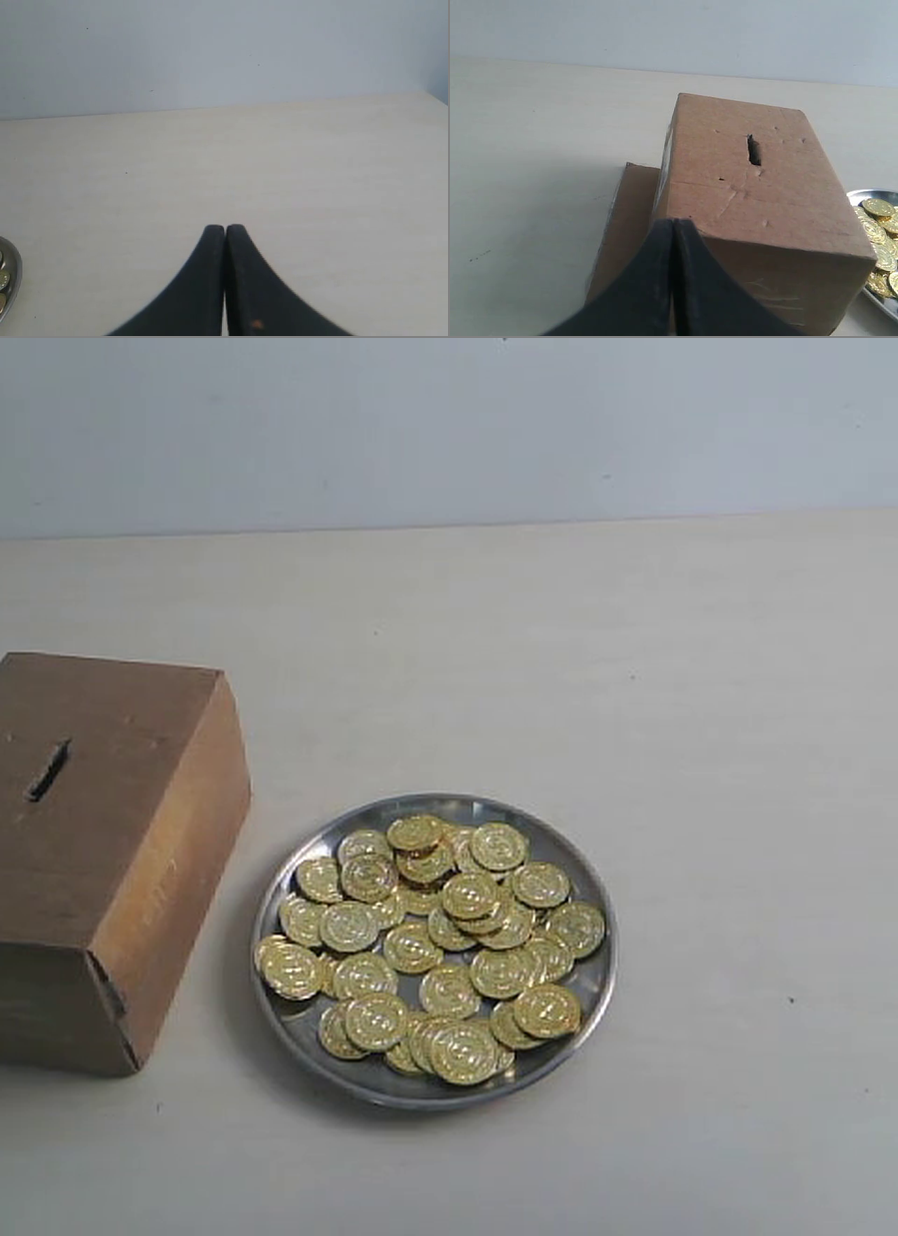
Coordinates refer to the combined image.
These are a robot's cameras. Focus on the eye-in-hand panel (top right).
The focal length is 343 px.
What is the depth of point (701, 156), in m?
0.276
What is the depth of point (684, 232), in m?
0.104
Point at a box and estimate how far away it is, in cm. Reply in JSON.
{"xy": [758, 203], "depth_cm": 23.8}
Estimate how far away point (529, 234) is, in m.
0.328
